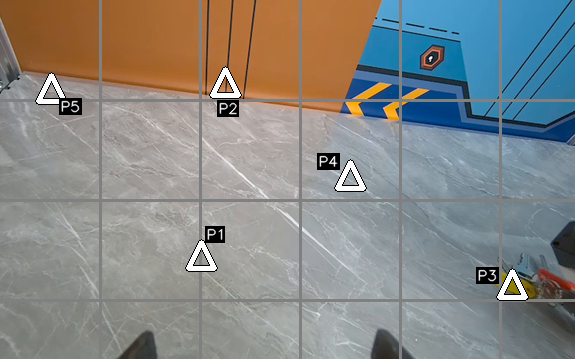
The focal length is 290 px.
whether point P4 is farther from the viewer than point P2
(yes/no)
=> no
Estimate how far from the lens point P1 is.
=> 30.2 cm
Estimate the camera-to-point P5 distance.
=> 42.9 cm
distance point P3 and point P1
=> 37.4 cm
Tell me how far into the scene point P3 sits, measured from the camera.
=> 37.3 cm
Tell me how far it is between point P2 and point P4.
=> 28.4 cm
